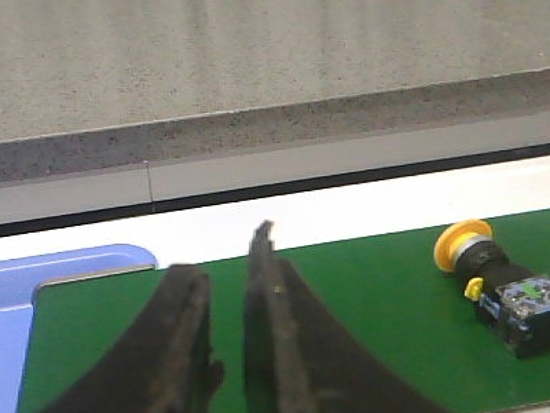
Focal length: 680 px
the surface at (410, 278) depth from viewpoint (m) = 0.418
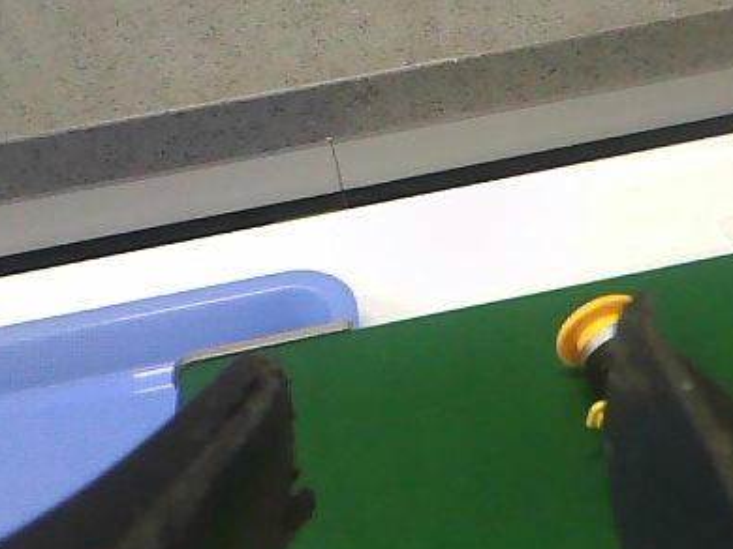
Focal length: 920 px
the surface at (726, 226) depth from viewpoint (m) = 0.514
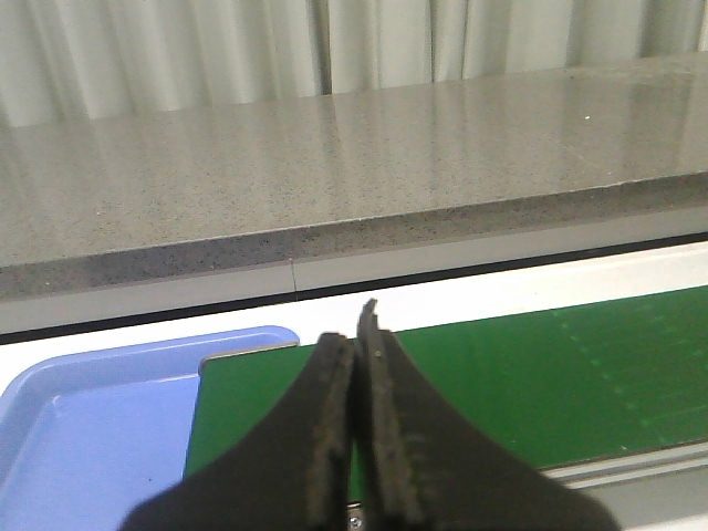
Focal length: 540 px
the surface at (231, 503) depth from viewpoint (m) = 0.055
